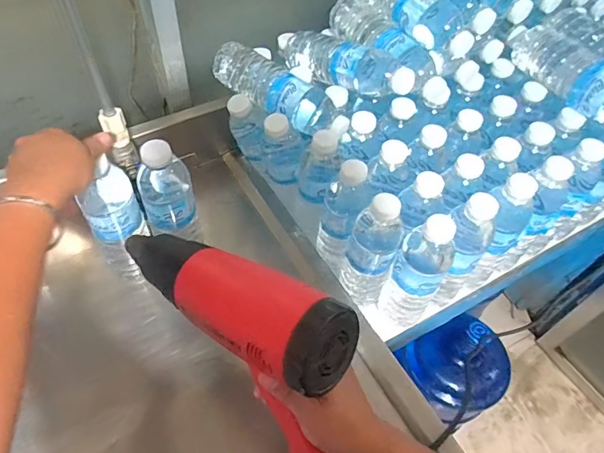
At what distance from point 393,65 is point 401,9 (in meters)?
0.073

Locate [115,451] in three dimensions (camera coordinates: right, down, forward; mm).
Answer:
(-280, 338, 659)

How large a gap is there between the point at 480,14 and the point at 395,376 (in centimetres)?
47.8

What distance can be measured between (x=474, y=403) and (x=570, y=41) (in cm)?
80.5

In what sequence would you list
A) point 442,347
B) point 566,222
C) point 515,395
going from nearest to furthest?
point 566,222 → point 442,347 → point 515,395

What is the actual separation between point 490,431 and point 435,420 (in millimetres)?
987

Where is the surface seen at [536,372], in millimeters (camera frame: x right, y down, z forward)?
(755, 469, 1470)

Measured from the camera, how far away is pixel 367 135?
0.593 metres

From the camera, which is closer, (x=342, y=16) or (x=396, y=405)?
(x=396, y=405)

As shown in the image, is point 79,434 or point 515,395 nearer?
point 79,434

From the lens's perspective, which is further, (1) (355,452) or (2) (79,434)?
(2) (79,434)

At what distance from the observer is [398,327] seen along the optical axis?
62.0 cm

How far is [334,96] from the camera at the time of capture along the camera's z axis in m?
0.613

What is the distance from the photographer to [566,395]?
144.1 centimetres

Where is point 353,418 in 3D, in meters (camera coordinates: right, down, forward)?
(0.042, 0.157, 0.367)

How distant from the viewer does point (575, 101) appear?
59.6cm

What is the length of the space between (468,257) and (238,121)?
1.128ft

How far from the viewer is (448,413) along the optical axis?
42.07 inches

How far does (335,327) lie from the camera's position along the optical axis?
315mm

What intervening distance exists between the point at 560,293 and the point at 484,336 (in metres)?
0.515

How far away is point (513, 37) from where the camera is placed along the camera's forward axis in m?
0.669

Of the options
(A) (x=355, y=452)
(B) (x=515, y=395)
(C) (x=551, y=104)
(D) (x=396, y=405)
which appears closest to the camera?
(A) (x=355, y=452)

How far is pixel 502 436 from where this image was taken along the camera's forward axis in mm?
1340
